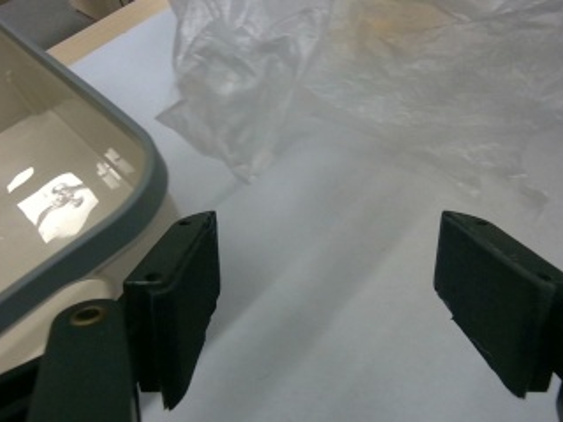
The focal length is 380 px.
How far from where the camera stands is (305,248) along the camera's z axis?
235mm

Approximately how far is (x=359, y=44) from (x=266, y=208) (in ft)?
0.601

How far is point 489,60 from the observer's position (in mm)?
295

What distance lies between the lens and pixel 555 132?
0.254 meters

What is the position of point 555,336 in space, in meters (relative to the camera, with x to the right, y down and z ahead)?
(0.050, 0.023, 0.067)

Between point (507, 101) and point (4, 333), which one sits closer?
point (4, 333)

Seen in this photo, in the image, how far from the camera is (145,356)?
0.231 feet

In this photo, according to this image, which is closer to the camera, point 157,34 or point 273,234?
point 273,234

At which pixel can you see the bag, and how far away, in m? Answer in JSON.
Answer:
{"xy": [416, 80], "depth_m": 0.301}

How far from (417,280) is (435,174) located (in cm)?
7.8

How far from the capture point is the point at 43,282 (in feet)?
0.462

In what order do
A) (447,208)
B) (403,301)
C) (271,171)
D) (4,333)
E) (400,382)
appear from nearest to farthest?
1. (4,333)
2. (400,382)
3. (403,301)
4. (447,208)
5. (271,171)

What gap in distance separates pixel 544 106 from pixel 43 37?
2.165m

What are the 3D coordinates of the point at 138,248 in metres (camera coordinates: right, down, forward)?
(-0.063, 0.017, 0.172)

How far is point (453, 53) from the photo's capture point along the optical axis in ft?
1.007

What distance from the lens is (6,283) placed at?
245 mm

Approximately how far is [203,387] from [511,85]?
297 millimetres

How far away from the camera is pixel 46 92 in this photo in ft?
0.995
